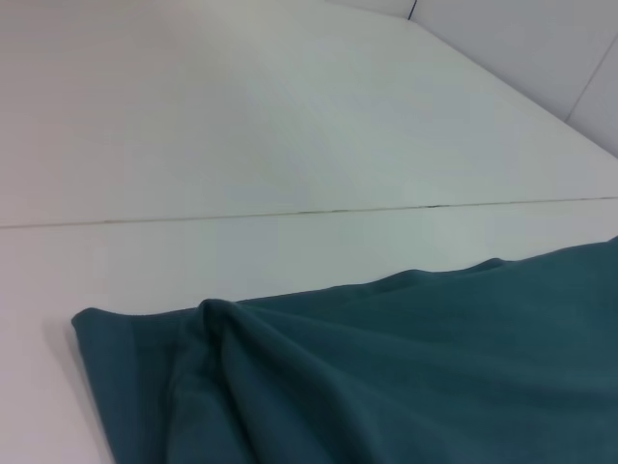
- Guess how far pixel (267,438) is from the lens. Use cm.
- The distance from the camera to pixel (267,438) is 24.2 cm.
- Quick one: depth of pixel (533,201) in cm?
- The distance between the lens and pixel (533,201) is 61.3 cm.
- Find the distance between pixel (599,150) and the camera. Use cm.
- Pixel (599,150) lies at roughly 86.0 cm from the camera.
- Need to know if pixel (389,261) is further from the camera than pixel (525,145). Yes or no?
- No.
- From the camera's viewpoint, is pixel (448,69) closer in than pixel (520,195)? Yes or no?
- No.
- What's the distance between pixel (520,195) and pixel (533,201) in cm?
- Between pixel (520,195) and pixel (533,201), the distance is 1.4 cm.
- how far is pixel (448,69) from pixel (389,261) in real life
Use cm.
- Pixel (389,261) and pixel (448,69) are 62.9 cm apart.
